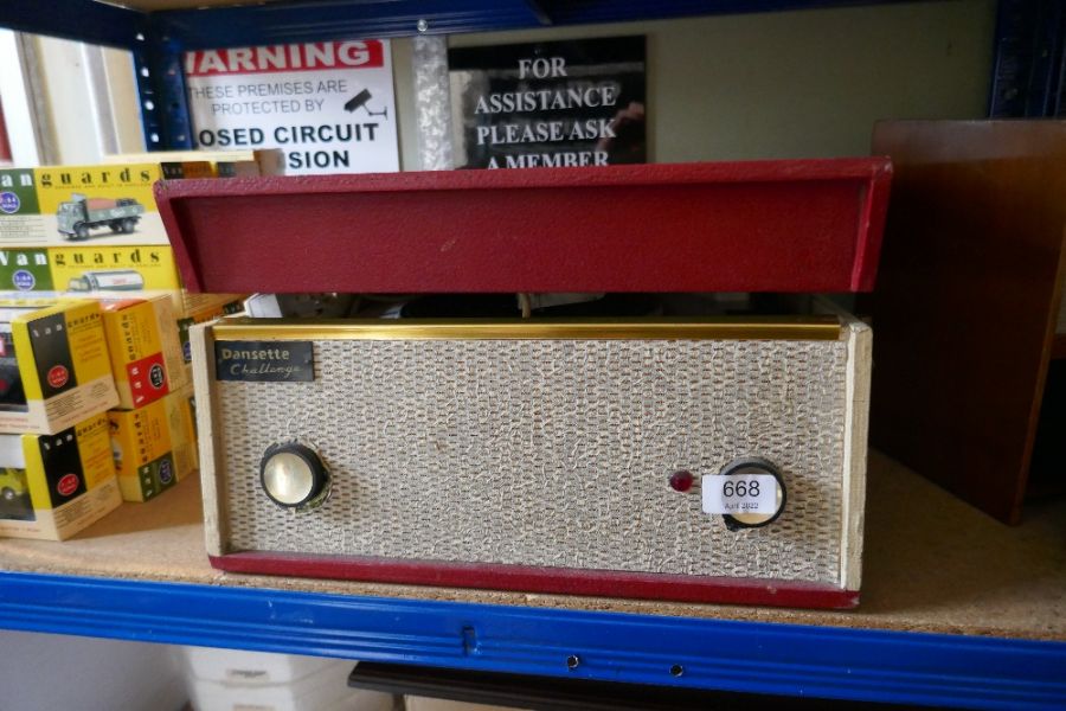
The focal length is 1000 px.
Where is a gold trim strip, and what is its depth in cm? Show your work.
Location: (530, 326)
Opposite edges: (212, 331), (837, 326)
Size in the image = √((837 − 212)² + (331 − 326)²) = 625 px
Real size ≈ 36.1 cm
Depth = focal length × real size / size in the image = 1000 × 36.1 / 625 = 57.8 cm
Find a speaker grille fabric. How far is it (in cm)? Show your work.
Location: (548, 454)
Opposite edges: (222, 449), (842, 454)
Size in the image = √((842 − 222)² + (454 − 449)²) = 620 px
Real size ≈ 36.7 cm
Depth = focal length × real size / size in the image = 1000 × 36.7 / 620 = 59.2 cm
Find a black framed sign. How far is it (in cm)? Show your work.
Location: (550, 104)
Opposite edges: (453, 109), (644, 100)
Size in the image = √((644 − 453)² + (109 − 100)²) = 191 px
Real size ≈ 17.3 cm
Depth = focal length × real size / size in the image = 1000 × 17.3 / 191 = 90.6 cm
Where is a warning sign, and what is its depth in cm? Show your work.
Location: (299, 103)
Opposite edges: (190, 89), (393, 117)
Size in the image = √((393 − 190)² + (117 − 89)²) = 205 px
Real size ≈ 19.4 cm
Depth = focal length × real size / size in the image = 1000 × 19.4 / 205 = 94.6 cm
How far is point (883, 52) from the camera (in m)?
0.855
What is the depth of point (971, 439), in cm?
68.3
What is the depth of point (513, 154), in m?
0.914
